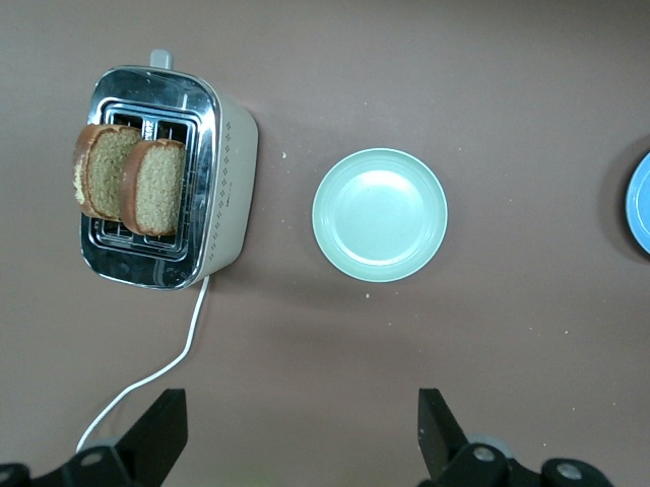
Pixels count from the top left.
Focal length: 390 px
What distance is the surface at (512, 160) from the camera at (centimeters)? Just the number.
57.9
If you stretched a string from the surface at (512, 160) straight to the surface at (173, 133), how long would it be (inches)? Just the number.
18.5
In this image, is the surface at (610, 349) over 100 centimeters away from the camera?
nope
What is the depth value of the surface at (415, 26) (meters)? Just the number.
0.564
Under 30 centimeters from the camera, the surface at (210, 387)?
nope
